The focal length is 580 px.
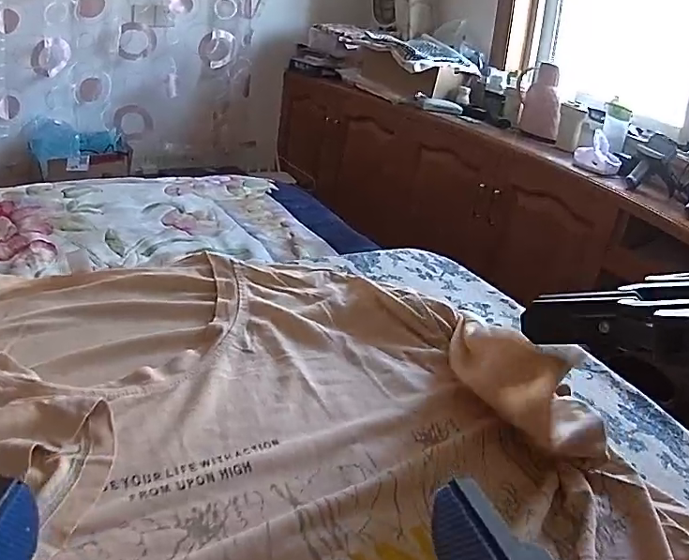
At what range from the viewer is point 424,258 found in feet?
1.842

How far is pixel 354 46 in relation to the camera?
1.944 meters

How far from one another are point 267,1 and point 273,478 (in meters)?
2.162

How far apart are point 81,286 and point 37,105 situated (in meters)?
1.701

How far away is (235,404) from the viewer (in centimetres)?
30.9

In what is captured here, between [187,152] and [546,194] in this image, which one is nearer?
[546,194]

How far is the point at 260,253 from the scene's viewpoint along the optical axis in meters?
1.139

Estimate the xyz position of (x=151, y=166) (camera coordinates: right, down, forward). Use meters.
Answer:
(-0.692, -0.426, 2.008)

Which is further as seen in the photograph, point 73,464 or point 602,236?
point 602,236

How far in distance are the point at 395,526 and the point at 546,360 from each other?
0.436 feet

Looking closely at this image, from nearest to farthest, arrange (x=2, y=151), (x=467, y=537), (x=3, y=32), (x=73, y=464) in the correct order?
(x=467, y=537) → (x=73, y=464) → (x=3, y=32) → (x=2, y=151)

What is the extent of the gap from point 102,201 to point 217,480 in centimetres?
114.2

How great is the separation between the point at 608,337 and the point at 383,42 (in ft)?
5.897

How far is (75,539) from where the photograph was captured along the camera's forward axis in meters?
0.205

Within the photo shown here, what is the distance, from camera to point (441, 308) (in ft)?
1.374

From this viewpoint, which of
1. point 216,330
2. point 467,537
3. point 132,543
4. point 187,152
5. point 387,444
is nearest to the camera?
point 467,537

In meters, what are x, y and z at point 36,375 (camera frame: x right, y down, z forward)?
(-0.170, 0.052, 0.286)

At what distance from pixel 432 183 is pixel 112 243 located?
1013 millimetres

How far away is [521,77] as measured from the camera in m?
1.702

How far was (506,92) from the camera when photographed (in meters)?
1.805

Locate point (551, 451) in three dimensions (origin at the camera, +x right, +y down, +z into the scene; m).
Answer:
(0.119, 0.091, 0.299)

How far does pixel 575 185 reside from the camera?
4.458ft

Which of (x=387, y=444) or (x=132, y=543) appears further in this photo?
(x=387, y=444)
